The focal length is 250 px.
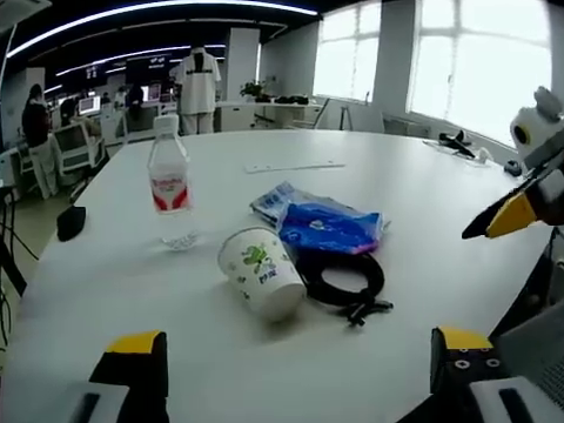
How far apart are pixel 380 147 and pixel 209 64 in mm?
2300

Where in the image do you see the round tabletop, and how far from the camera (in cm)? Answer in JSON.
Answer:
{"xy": [303, 414], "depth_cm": 14.3}

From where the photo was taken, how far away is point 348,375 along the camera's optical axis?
0.568 feet

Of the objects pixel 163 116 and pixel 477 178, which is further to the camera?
pixel 477 178

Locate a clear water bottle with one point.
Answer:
[167,189]

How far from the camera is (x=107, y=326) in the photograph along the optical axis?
0.20 meters

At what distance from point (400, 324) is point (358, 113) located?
1668 mm

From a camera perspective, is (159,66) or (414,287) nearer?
(414,287)

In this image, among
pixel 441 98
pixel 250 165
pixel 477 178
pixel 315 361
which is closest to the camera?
pixel 315 361

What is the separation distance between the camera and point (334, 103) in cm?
381.5

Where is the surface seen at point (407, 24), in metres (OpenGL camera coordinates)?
(1.516, 2.428, -2.170)

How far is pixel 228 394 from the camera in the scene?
0.16 m

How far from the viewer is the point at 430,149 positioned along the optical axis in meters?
1.17

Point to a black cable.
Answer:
(341, 282)

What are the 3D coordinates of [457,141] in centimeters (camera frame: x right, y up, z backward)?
(122.3, 51.5, -137.6)

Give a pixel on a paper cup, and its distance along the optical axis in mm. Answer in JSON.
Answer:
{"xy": [260, 274], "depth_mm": 213}

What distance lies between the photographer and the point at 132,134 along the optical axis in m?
2.19

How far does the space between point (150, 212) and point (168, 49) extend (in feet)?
20.55

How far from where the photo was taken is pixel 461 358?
0.201 feet

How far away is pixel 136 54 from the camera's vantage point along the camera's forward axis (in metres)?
4.24

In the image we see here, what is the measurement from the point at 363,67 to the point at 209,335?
4.01 m

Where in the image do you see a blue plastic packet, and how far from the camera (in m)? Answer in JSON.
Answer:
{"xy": [322, 226], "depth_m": 0.333}
